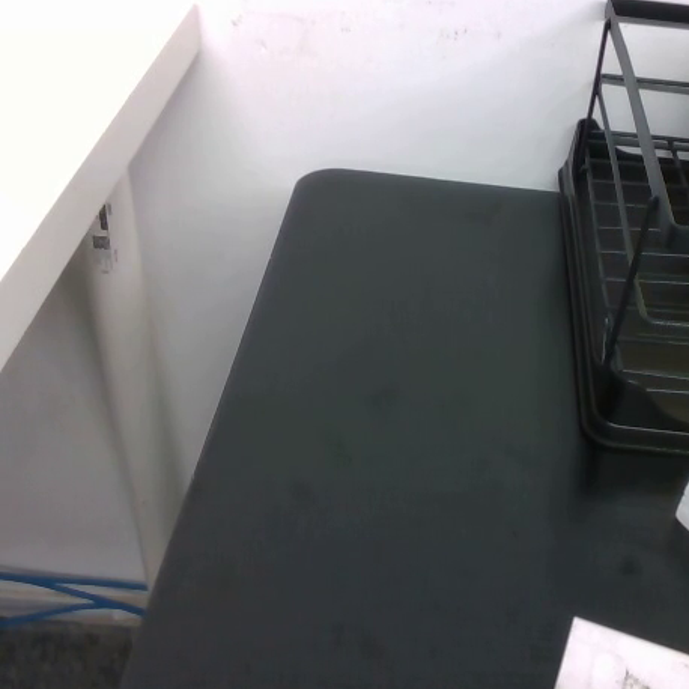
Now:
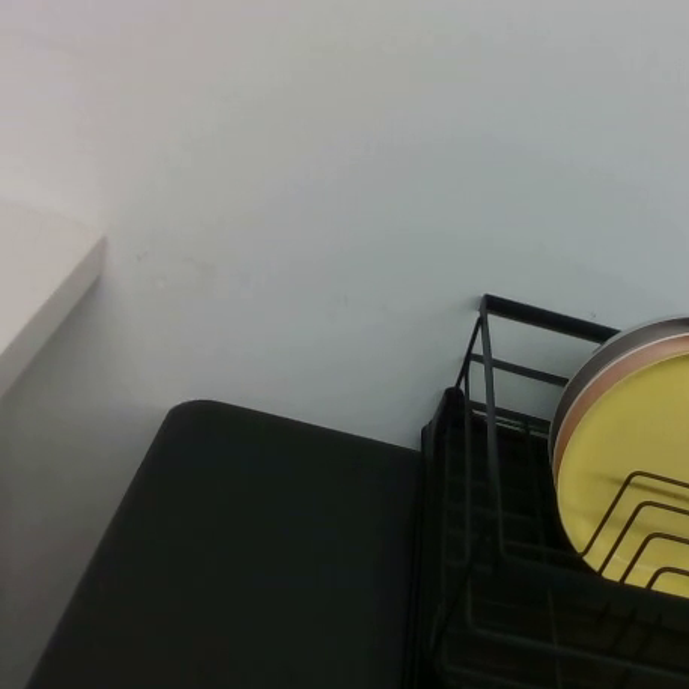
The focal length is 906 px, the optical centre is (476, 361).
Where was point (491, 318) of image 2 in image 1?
[620, 22]
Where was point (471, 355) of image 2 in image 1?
[601, 76]
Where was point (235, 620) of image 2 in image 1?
[401, 360]
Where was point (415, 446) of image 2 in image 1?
[554, 187]
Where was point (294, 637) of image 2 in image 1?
[462, 369]
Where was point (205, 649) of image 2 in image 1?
[377, 386]
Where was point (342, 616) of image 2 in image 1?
[507, 347]
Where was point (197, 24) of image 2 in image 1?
out of view
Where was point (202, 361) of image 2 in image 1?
[319, 131]
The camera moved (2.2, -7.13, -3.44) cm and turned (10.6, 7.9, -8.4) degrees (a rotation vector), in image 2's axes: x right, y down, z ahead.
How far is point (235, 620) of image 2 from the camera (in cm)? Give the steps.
In image 1: (401, 360)
Lens distortion: small
With the camera's turn undone = (401, 360) rotated by (-10.6, -7.9, 8.4) degrees = (259, 510)
Shift in y = 510 - 620 = -110 px
Pixels from centre = 510 - 361 = 149 px
Depth = (focal length * move down - pixels from centre * move ahead) / shift = (906 * (-7.13) - 149 * (-3.44)) / (-110) = (-6459.78 - (-512.56)) / (-110) = -5947.22 / (-110) = 54.1 cm
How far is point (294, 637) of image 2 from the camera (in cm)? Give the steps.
In image 1: (462, 369)
Lens distortion: small
With the camera's turn undone = (462, 369) rotated by (-10.6, -7.9, 8.4) degrees = (321, 528)
Shift in y = 528 - 637 = -109 px
Pixels from centre = 528 - 361 = 167 px
Depth = (focal length * move down - pixels from centre * move ahead) / shift = (906 * (-7.13) - 167 * (-3.44)) / (-109) = (-6459.78 - (-574.48)) / (-109) = -5885.3 / (-109) = 54.0 cm
